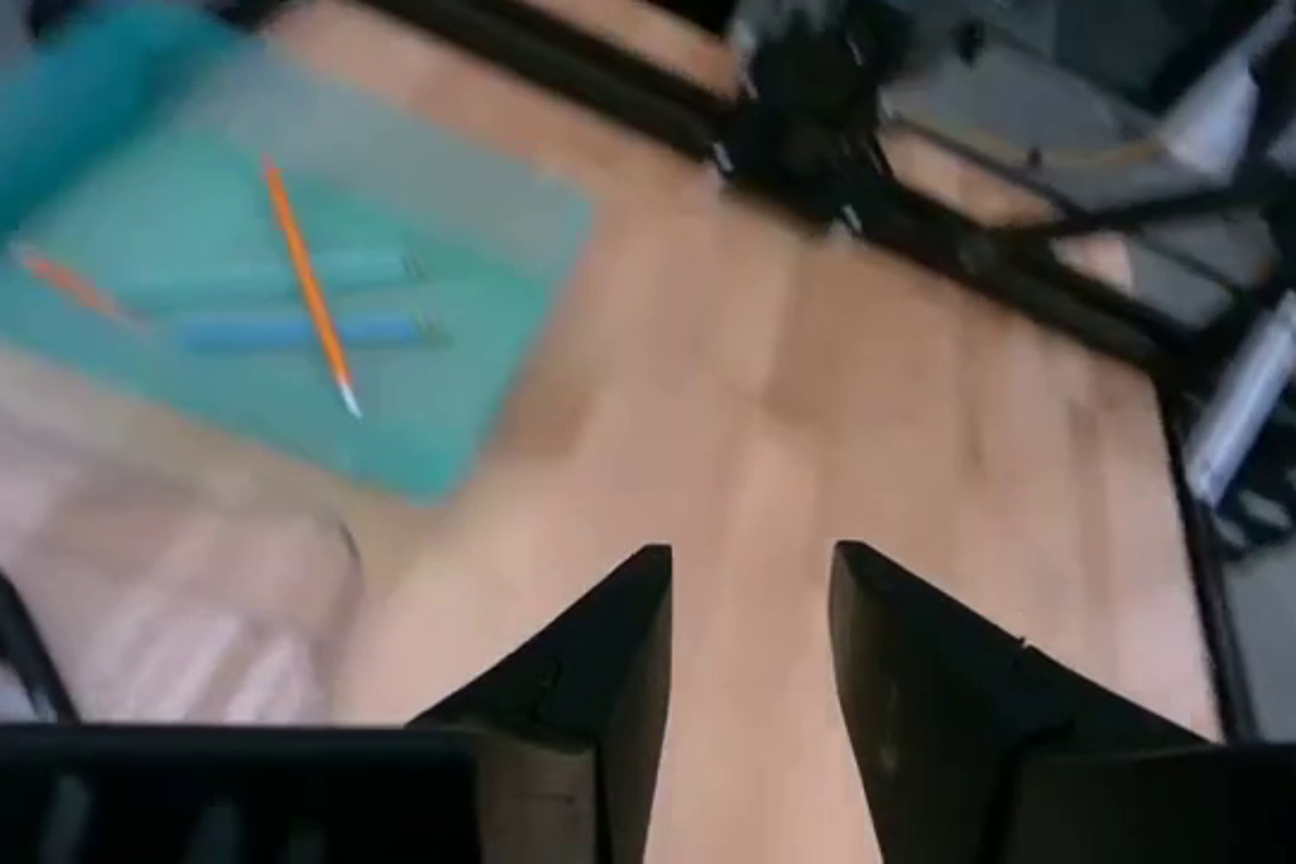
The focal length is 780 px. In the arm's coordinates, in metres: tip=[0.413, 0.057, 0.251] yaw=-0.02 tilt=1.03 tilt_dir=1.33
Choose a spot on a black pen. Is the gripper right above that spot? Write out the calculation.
Black pen: pixel (8, 625)
Where the gripper would land: (489, 857)
Error right in the picture ~ -0.182 m
Error up in the picture ~ 0.063 m
Picture right, in the arm's axes = (cos(yaw), sin(yaw)) = (cos(-0.02), sin(-0.02)) = (1.000, -0.020)
Picture up, in the arm's axes = (-sin(yaw), cos(yaw)) = (0.020, 1.000)
Move = error right * picture right + error up * picture up = -0.182 * (1.000, -0.020) + 0.063 * (0.020, 1.000) = (-0.181, 0.067) m
Target = tip + move = (0.413, 0.057) + (-0.181, 0.067) = (0.232, 0.124) m
Distance to move = sqrt((-0.181)**2 + 0.067**2) = 0.193 m
Lined up (within 0.02 m)? 0.193 >= 0.02, so no
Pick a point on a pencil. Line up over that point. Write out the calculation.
Pencil: pixel (274, 176)
Where the gripper would land: (489, 857)
Error right in the picture ~ -0.170 m
Error up in the picture ~ 0.326 m
Picture right, in the arm's axes = (cos(yaw), sin(yaw)) = (cos(-0.02), sin(-0.02)) = (1.000, -0.020)
Picture up, in the arm's axes = (-sin(yaw), cos(yaw)) = (0.020, 1.000)
Move = error right * picture right + error up * picture up = -0.170 * (1.000, -0.020) + 0.326 * (0.020, 1.000) = (-0.163, 0.329) m
Target = tip + move = (0.413, 0.057) + (-0.163, 0.329) = (0.250, 0.386) m
Distance to move = sqrt((-0.163)**2 + 0.329**2) = 0.367 m
Lined up already (within 0.02 m)? 0.367 >= 0.02, so no
